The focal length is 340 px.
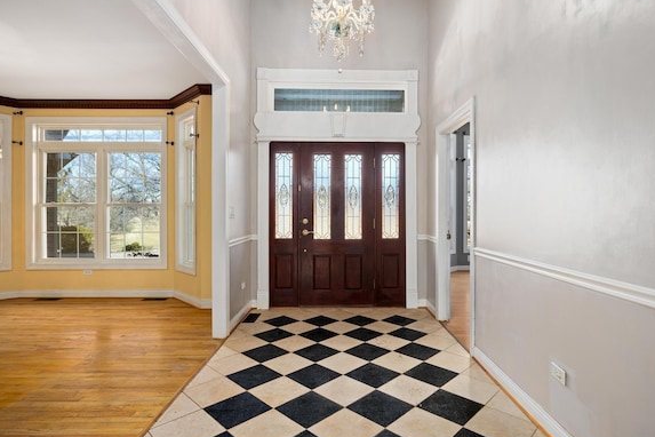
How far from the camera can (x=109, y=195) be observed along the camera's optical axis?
5.38m

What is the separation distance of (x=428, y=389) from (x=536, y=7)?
261cm

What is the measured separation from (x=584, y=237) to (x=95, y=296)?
6.09m

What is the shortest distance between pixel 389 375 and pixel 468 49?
292cm

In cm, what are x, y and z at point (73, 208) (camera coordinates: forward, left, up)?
(541, 391, 15)

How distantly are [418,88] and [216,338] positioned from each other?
3824mm

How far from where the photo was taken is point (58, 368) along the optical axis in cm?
289

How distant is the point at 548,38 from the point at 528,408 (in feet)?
7.36

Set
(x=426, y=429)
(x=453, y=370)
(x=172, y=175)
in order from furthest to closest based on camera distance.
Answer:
(x=172, y=175)
(x=453, y=370)
(x=426, y=429)

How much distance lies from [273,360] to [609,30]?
10.1ft

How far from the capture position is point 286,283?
4508mm

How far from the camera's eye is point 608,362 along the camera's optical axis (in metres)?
1.52

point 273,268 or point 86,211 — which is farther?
point 86,211

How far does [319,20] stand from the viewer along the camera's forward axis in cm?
292

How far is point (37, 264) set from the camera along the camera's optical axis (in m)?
5.36

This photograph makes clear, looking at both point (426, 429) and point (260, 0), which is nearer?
point (426, 429)

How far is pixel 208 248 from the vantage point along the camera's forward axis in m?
4.73

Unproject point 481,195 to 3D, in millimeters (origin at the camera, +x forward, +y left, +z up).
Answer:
(2834, -1303, 198)

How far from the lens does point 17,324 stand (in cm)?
407

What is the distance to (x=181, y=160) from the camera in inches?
201

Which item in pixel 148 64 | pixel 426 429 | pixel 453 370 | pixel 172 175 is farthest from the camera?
pixel 172 175

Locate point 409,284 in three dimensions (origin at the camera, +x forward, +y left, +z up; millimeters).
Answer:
(4486, -1093, -866)

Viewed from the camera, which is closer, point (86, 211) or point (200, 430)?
point (200, 430)
